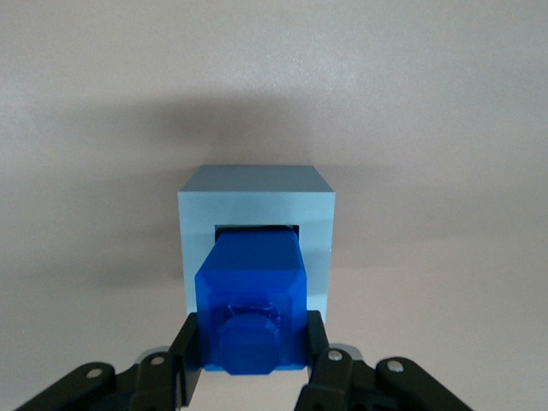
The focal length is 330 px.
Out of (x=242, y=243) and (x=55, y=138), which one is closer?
(x=242, y=243)

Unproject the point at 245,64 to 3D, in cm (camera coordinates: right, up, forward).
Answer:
(-2.4, 10.4, 24.2)

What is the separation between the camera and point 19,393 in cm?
31.3

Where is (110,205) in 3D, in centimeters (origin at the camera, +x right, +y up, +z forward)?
(-13.6, 0.0, 26.6)

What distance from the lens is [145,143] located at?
0.833ft

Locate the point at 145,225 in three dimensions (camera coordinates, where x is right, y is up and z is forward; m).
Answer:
(-0.110, -0.016, 0.273)

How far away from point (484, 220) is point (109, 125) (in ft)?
1.055

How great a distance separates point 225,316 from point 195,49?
0.634 ft

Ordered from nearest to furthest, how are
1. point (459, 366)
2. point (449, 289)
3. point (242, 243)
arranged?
1. point (242, 243)
2. point (449, 289)
3. point (459, 366)

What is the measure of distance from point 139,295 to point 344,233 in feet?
0.618

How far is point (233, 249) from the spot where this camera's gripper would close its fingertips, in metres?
0.035

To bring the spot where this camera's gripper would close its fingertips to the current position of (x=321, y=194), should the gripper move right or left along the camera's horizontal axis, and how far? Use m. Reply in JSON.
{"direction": "right", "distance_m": 0.035}

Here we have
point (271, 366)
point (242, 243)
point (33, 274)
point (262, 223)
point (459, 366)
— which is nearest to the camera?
point (271, 366)

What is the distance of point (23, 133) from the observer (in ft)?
0.808

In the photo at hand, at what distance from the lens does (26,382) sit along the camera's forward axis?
1.018ft

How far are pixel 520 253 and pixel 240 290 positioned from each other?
0.961ft

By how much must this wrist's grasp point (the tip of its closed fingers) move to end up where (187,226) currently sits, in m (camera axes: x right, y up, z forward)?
(-0.044, 0.041, 0.041)

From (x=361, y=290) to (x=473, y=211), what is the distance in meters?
0.120

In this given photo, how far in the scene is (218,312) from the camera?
132 mm

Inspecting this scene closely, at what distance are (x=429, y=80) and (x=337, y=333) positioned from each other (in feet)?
0.771

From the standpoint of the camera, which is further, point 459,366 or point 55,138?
point 459,366

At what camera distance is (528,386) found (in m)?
0.348

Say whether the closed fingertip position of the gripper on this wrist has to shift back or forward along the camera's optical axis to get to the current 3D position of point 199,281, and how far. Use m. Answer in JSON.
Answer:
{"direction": "back", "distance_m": 0.020}

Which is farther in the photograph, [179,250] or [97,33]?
[179,250]

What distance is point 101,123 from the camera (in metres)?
0.248

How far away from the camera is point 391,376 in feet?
0.310

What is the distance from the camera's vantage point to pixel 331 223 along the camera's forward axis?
196 mm
